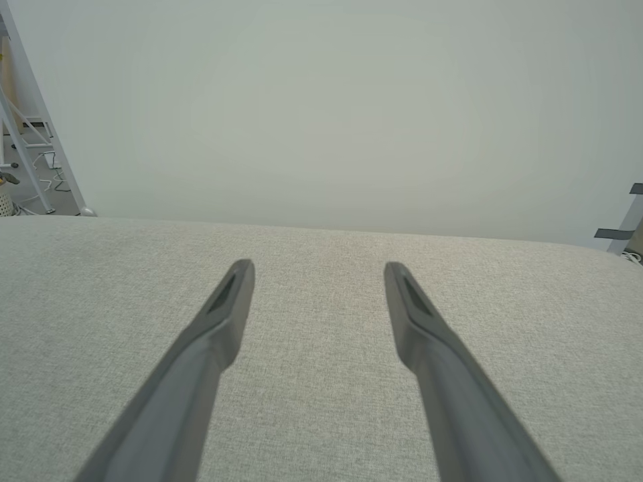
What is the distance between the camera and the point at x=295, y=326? approx. 30.3 centimeters
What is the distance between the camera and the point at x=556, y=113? approx. 53.3 centimeters
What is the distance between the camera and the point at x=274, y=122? approx. 61.4 centimeters
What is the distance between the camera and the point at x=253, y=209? approx. 72.4 centimeters
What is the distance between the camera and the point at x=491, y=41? approx. 49.5 centimeters
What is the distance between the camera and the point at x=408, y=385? approx. 25.4 centimeters
